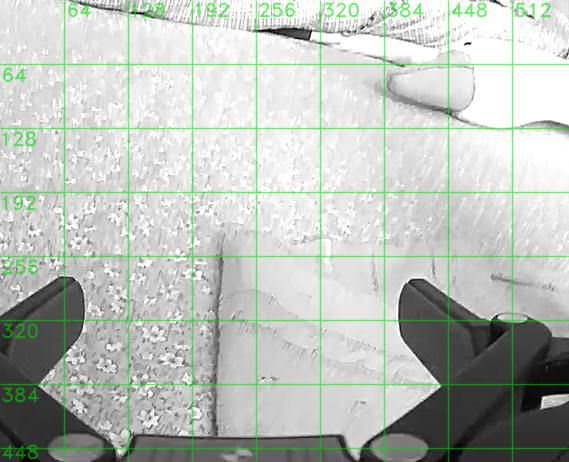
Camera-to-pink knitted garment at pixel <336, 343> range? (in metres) About 0.295m.
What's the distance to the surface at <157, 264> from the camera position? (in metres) About 0.325m.
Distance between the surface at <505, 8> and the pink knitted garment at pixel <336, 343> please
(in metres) About 0.917m.
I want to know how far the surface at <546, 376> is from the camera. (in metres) About 0.092m.
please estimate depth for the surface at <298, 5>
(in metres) About 0.857m.
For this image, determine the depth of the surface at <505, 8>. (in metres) About 0.953m.
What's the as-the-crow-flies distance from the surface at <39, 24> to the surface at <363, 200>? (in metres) About 0.483m.
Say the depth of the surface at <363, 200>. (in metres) About 0.463m.
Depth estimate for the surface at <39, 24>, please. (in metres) About 0.628m.
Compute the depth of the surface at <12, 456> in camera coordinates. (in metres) About 0.057m.
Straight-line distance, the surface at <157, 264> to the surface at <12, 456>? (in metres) About 0.271m.
